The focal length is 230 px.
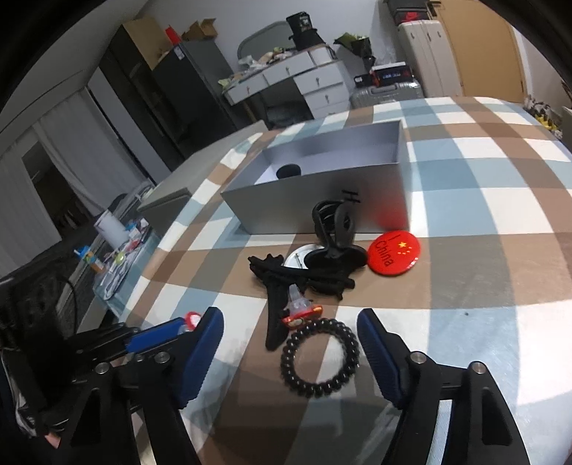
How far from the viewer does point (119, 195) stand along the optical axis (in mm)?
1804

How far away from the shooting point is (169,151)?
7.885 feet

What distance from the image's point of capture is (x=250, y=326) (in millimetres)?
172

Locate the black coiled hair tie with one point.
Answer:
[320,358]

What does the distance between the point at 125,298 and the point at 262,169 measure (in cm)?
75.4

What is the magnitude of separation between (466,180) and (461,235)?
80 millimetres

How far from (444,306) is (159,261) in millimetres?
400

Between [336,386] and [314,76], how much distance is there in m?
1.754

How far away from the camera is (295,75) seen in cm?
138.9

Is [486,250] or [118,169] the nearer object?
[486,250]

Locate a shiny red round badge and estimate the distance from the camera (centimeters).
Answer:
[394, 252], 15.2 centimeters

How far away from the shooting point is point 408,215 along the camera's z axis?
157 mm

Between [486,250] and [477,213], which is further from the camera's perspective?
[477,213]

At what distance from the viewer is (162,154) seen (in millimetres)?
2472

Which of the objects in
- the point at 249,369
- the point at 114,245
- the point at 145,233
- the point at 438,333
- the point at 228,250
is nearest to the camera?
the point at 438,333

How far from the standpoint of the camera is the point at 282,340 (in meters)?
0.148

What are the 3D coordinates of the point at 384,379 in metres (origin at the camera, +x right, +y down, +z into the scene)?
(0.038, 0.056, 0.068)

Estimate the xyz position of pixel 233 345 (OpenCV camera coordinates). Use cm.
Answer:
(-4.3, 9.0, 16.4)

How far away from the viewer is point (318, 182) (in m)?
0.172
